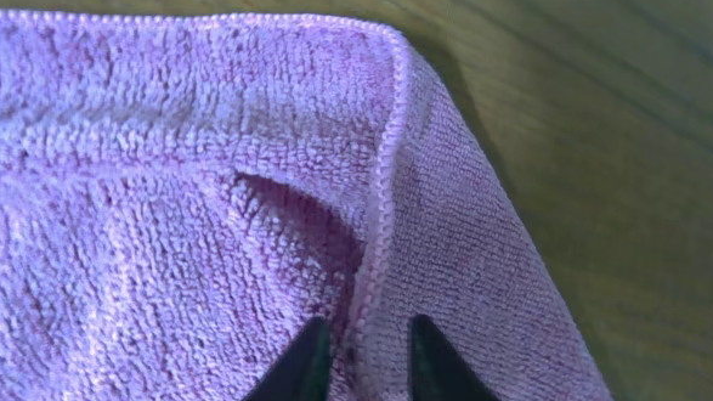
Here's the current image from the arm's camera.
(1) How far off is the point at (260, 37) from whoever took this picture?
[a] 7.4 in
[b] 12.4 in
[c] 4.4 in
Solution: [c]
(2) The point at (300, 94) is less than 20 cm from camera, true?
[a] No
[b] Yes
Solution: [b]
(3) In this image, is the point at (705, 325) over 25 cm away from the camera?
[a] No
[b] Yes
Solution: [a]
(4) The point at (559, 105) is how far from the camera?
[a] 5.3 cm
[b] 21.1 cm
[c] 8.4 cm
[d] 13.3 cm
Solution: [d]
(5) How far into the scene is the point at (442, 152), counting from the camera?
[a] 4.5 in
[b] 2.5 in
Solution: [a]
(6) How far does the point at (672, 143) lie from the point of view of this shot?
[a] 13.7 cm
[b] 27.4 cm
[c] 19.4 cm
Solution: [a]
